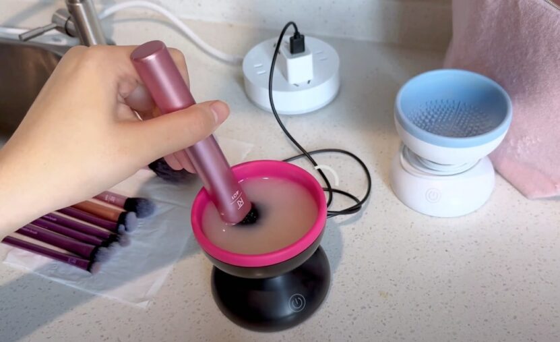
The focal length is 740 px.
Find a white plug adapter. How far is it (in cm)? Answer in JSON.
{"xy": [282, 83], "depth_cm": 73.1}
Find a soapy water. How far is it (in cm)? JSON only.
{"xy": [272, 220], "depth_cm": 54.8}
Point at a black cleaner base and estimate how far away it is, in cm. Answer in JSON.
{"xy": [273, 295], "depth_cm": 55.1}
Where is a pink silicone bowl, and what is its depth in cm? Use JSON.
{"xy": [270, 256], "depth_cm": 49.6}
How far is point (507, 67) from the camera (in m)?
0.603
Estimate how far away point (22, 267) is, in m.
0.621
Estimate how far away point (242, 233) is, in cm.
54.2
